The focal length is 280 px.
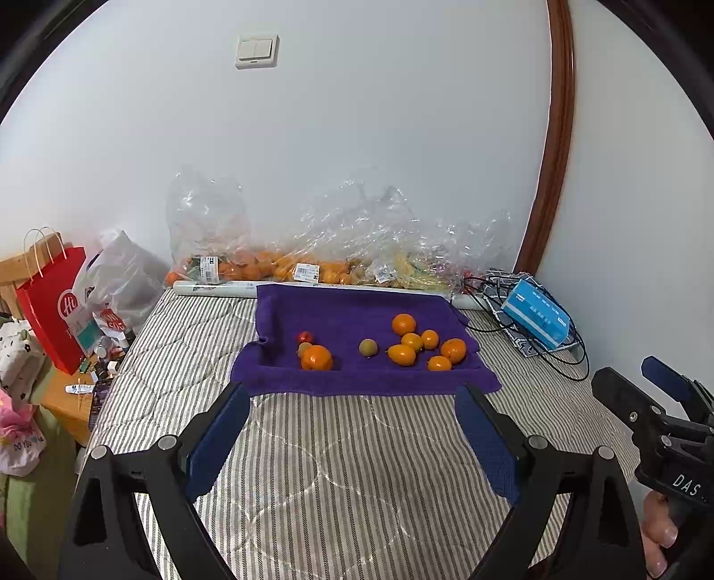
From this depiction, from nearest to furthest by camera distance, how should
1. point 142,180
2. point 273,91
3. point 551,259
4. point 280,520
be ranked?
point 280,520, point 273,91, point 142,180, point 551,259

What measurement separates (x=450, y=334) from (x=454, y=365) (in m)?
0.069

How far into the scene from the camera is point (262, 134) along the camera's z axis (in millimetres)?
474

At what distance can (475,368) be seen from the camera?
37.9cm

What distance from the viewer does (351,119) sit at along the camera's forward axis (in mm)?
484

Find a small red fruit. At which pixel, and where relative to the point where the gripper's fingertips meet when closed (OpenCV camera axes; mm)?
(305,336), offset (-70, 5, 277)

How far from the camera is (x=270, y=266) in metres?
0.578

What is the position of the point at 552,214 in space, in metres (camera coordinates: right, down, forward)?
(0.587, -0.279, 0.607)

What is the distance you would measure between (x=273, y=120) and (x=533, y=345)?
712mm

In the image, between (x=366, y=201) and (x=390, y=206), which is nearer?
(x=366, y=201)

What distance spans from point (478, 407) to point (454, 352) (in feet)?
1.077

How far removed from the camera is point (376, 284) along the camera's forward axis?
56.6 centimetres

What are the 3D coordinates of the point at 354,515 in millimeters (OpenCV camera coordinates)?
(2, 212, 223)

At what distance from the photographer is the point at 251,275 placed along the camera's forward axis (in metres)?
0.547

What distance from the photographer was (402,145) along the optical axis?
529mm

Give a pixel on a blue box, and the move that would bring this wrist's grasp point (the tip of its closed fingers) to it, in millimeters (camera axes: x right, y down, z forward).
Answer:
[536,319], offset (381, -14, 344)

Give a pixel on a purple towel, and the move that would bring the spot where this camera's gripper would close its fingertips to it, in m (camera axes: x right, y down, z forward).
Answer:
(357, 312), offset (0.011, -0.029, 0.377)

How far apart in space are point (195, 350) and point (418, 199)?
574mm

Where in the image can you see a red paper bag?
[56,308]

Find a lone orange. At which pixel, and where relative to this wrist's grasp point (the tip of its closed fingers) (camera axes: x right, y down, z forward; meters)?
(316, 358), offset (-0.047, 0.029, 0.223)

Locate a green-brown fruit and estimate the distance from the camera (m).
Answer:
(368, 347), 0.411 m

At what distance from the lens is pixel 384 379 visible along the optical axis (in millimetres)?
351

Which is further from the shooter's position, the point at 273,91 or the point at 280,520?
the point at 273,91
